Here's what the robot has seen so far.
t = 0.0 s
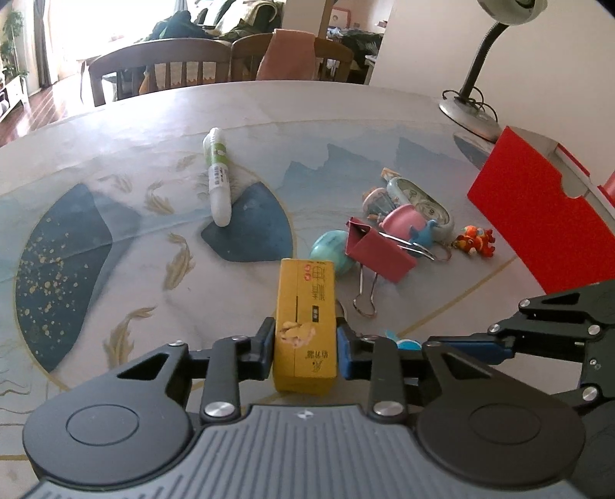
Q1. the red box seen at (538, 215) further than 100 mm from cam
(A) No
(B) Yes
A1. B

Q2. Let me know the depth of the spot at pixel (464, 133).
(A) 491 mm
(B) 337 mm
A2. A

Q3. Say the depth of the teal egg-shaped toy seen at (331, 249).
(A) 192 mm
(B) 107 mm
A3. A

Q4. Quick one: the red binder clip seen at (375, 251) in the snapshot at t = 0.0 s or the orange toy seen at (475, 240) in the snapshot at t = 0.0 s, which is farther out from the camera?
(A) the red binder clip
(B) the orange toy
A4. B

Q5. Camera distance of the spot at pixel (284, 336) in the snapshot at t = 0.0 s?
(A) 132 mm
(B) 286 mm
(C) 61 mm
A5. A

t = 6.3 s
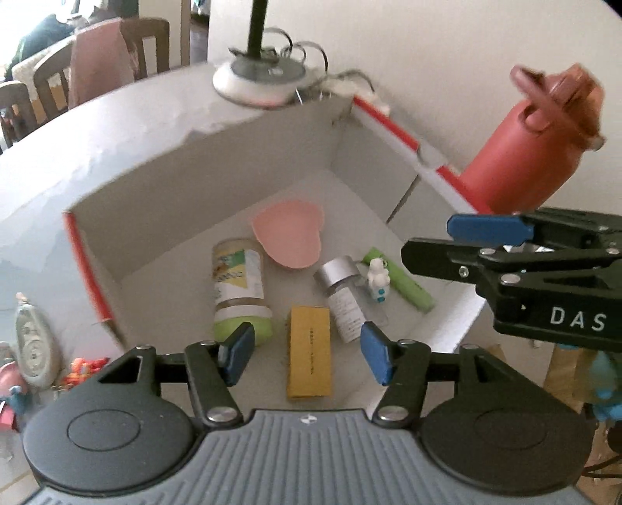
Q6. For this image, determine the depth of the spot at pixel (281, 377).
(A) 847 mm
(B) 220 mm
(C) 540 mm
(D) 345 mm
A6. B

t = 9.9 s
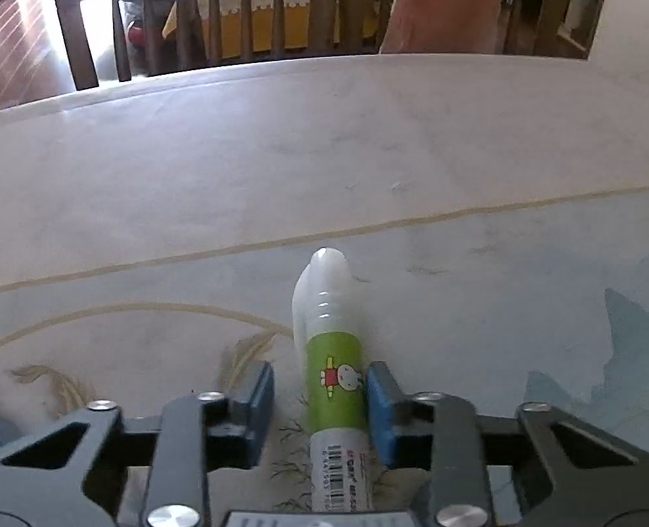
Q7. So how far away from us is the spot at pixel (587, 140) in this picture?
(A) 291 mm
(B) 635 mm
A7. A

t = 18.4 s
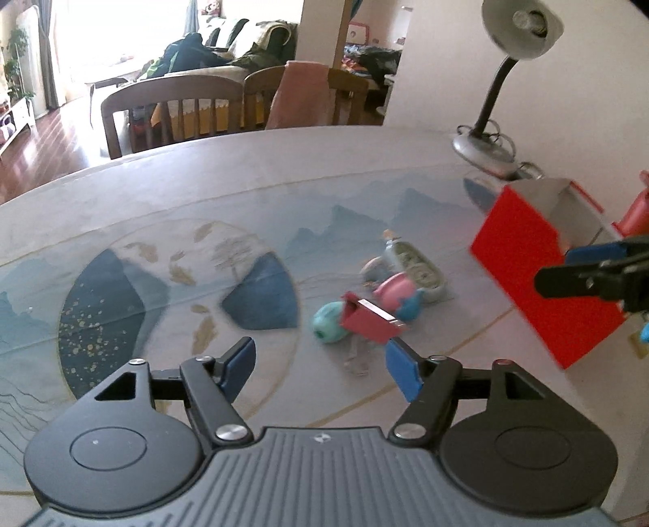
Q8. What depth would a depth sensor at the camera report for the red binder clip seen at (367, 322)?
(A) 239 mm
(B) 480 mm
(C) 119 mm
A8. A

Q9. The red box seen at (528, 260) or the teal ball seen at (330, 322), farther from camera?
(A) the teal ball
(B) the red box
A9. B

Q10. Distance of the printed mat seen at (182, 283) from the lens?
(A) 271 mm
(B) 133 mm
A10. A

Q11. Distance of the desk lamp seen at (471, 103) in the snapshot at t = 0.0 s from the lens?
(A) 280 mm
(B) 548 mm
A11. B

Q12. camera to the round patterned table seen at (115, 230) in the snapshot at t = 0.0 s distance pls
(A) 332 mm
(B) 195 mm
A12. B

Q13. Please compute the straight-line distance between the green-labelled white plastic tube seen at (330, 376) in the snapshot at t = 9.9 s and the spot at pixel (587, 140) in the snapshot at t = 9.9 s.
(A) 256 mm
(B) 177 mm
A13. A

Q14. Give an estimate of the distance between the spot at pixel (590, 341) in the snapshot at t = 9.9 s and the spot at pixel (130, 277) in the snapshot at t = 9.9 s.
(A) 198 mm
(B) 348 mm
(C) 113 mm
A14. A

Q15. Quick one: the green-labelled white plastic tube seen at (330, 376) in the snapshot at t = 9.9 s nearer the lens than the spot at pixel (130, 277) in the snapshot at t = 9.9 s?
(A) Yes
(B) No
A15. A

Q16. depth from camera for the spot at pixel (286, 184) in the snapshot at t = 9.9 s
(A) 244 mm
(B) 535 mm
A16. A

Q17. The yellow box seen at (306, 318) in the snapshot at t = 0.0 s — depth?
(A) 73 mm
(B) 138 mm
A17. B

